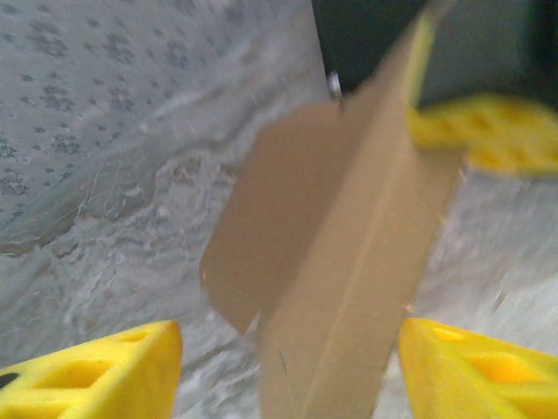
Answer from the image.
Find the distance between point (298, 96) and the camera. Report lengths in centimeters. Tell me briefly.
Relative to the camera, point (298, 96) sits at a depth of 49 centimeters.
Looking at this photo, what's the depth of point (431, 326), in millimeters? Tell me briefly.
Measured from the camera, point (431, 326) is 82 millimeters away.
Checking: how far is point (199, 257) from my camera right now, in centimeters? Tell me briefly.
Relative to the camera, point (199, 257) sits at a depth of 46 centimeters.
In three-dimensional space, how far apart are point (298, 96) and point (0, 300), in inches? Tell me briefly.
Between point (298, 96) and point (0, 300), the distance is 22 inches.
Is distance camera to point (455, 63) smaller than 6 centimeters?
No.
